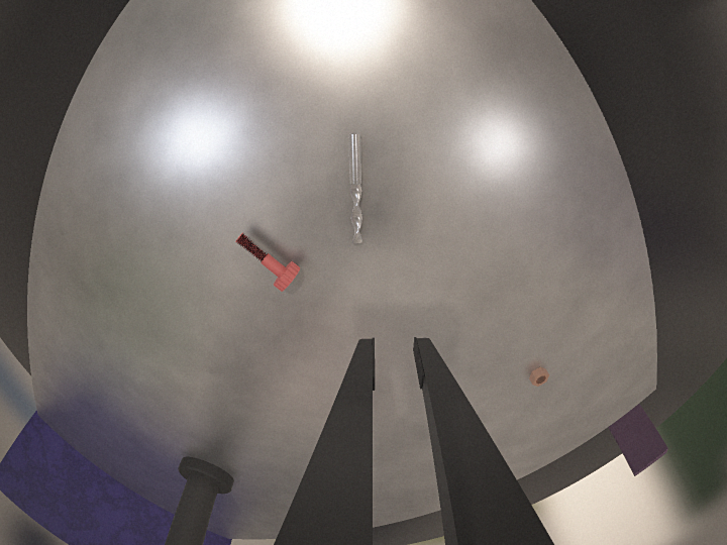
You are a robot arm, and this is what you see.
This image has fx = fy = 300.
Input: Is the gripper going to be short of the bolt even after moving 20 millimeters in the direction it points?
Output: yes
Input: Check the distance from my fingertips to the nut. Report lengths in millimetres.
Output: 185 millimeters
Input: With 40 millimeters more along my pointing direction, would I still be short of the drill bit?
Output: yes
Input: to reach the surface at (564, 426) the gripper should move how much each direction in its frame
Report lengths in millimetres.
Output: 240 millimeters right, 213 millimeters down, 83 millimeters forward
